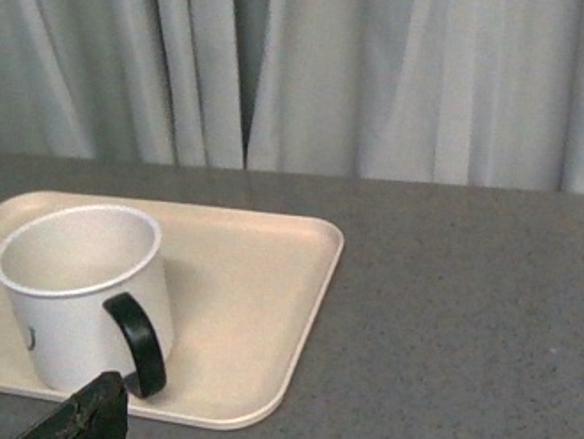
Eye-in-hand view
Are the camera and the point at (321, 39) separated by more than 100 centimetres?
No
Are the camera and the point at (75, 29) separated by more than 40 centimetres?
Yes
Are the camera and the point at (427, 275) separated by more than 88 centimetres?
No
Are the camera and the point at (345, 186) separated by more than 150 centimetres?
No
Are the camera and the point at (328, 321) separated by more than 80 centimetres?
No
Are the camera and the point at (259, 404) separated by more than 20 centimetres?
Yes
